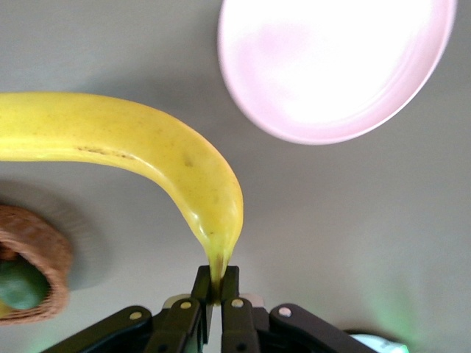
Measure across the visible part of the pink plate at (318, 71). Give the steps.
True size: about 19.3 cm
Edges: (222, 72), (431, 72)
Apparent size = 431 - 222 = 209 px
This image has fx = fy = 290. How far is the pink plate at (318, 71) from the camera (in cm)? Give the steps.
Distance = focal length * true size / apparent size = 290 * 19.3 / 209 = 26.8 cm
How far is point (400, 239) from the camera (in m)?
0.404
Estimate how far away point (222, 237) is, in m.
0.140
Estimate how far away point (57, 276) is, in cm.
40.7
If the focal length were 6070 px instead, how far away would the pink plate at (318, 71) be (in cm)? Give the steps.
Distance = focal length * true size / apparent size = 6070 * 19.3 / 209 = 560.5 cm
